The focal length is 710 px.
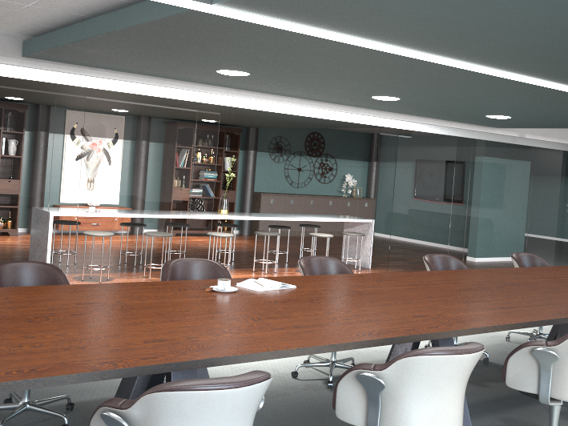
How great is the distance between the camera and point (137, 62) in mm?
5183

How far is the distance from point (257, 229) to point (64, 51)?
347 inches

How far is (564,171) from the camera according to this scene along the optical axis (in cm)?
982

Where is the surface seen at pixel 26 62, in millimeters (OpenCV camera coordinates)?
(-1963, -1154, 5424)

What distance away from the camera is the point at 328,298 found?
3.64 meters

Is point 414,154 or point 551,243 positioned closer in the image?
point 414,154

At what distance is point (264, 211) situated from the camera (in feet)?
44.4

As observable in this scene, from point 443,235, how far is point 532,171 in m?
1.87

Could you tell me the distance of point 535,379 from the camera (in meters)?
3.29

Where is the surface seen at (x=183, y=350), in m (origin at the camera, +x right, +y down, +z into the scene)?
(-0.34, 0.47, 2.46)

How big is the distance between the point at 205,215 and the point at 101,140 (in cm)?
120

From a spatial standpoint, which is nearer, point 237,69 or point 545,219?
point 237,69

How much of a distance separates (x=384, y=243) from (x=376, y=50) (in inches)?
169

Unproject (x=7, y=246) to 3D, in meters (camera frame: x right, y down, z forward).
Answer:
(-2.14, 0.25, 5.58)

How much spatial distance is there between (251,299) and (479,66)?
192 centimetres

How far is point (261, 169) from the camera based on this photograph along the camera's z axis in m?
13.9

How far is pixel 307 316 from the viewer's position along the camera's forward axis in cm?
315

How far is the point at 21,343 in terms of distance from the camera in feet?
7.89

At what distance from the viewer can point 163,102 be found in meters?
6.21

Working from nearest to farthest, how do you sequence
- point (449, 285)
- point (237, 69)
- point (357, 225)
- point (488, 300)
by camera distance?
point (488, 300), point (449, 285), point (237, 69), point (357, 225)

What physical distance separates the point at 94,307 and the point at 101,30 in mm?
1801

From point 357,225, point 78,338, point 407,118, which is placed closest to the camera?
point 78,338

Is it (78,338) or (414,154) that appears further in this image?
(414,154)
